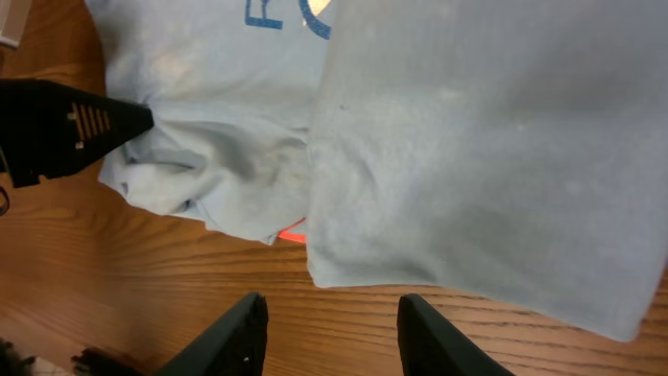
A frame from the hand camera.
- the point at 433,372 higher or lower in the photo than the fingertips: lower
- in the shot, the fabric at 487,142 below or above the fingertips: above
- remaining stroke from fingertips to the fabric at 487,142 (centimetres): 9.9
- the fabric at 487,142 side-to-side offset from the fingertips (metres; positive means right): +0.081
